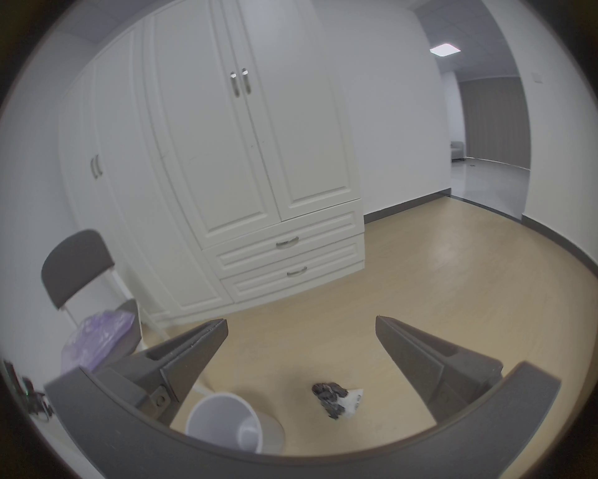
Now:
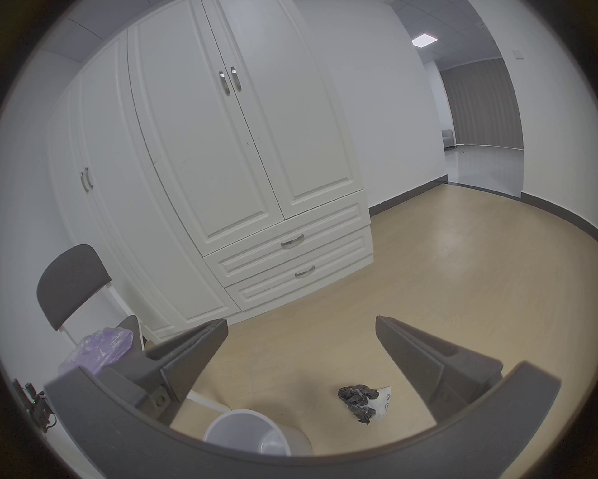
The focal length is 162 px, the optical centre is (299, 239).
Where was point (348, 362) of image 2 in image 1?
[327, 360]
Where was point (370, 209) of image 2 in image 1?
[366, 216]
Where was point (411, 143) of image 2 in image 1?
[417, 154]
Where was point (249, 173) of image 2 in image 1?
[251, 175]
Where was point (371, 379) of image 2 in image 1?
[345, 379]
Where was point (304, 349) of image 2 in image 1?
[288, 344]
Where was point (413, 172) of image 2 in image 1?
[416, 183]
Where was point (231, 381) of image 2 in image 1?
[218, 367]
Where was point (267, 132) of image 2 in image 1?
[272, 137]
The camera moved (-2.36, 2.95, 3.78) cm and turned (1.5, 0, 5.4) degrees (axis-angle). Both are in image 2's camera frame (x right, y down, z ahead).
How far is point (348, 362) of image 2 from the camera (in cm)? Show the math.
Same point in image 1: (327, 360)
Lens distortion: too large to triangulate
Depth by eye ≈ 48.9 cm
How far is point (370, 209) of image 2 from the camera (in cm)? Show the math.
Same point in image 1: (366, 216)
Lens distortion: small
With the camera's turn undone = (366, 216) rotated by (-1.5, 0, -5.4) degrees = (363, 214)
Disparity in x = 363 − 370 = -7 px, too small to triangulate
Depth by eye ≈ 137.8 cm
